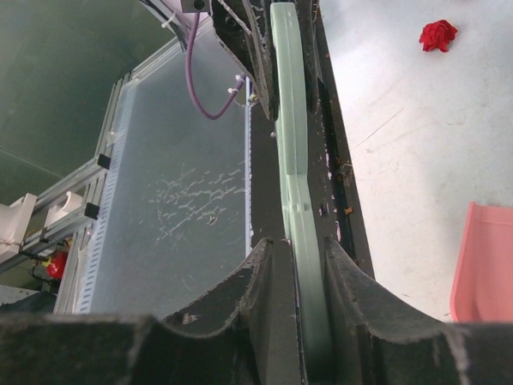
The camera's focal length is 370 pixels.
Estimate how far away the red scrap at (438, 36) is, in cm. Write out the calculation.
Real size ~ 3.3 cm
Edges: (423, 30), (450, 41)
Size in the image = sqrt((450 - 423)**2 + (41 - 30)**2) = 29 px
Distance from the camera = focal length * real size / size in the image = 370 * 3.3 / 29 = 42.1 cm
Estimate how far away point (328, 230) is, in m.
0.404
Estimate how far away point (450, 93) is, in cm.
39.2
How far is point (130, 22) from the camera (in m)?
1.333
